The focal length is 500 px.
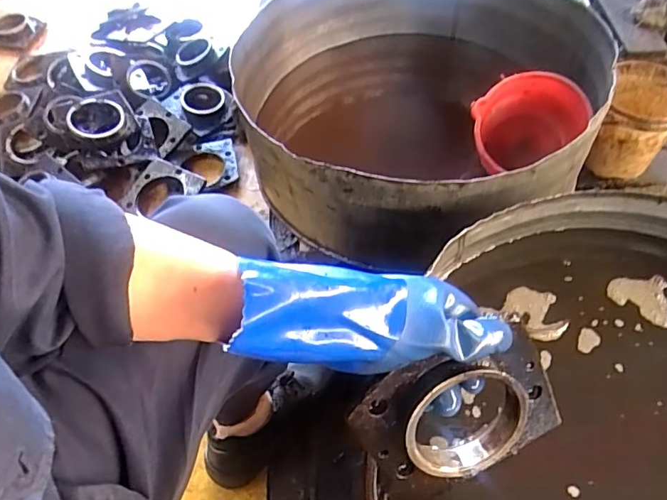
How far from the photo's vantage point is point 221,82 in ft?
4.111

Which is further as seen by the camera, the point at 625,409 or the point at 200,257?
the point at 625,409

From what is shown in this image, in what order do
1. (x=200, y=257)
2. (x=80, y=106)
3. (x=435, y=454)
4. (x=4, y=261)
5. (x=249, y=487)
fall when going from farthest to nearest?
(x=80, y=106) > (x=249, y=487) > (x=435, y=454) > (x=200, y=257) > (x=4, y=261)

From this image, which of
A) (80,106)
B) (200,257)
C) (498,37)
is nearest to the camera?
(200,257)

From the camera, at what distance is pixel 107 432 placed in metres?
0.390

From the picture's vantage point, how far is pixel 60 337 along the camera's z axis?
1.130 ft

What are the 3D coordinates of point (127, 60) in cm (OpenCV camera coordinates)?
(-49.4, -45.6, 122.6)

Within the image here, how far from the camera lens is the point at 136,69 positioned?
1.260 metres

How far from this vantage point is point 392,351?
0.348 m

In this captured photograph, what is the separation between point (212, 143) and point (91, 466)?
0.863 m

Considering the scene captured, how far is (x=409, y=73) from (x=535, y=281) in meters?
0.632

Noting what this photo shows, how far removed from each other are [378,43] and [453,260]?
60.7cm

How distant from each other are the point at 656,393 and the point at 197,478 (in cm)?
63.3

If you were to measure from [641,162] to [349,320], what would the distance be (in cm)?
85.1

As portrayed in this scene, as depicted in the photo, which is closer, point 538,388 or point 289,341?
point 289,341

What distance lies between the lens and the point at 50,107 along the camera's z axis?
45.66 inches

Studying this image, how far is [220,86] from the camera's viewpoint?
123.6cm

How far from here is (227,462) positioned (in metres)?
0.725

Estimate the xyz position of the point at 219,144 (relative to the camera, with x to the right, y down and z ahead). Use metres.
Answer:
(-0.256, -0.238, 1.140)

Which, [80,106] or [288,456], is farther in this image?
[80,106]

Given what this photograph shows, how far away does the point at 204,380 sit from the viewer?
41.4 cm

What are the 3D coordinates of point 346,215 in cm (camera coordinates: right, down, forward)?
(1.8, -4.6, 66.8)
